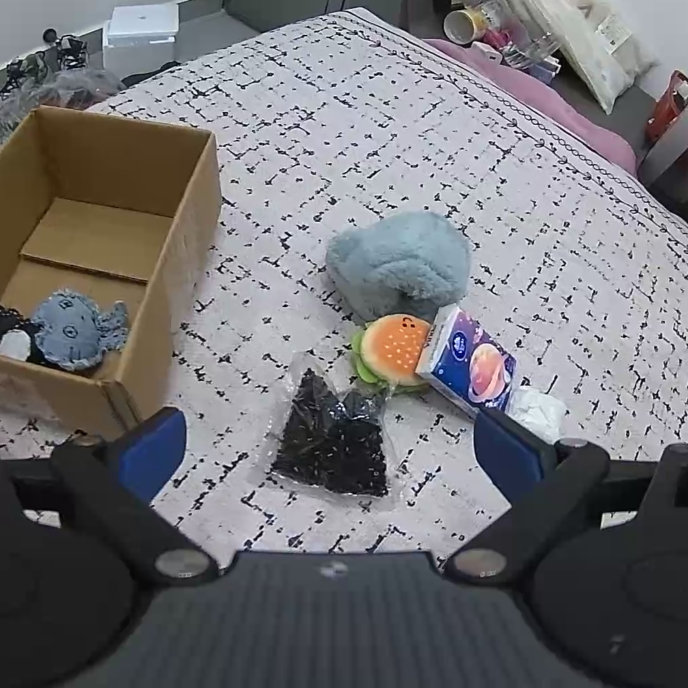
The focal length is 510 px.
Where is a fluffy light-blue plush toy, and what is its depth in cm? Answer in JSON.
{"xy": [407, 264], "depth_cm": 31.8}
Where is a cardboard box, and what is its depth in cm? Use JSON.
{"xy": [96, 205], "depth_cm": 38.2}
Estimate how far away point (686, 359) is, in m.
0.404
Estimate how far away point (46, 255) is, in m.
0.345
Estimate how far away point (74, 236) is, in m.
0.361
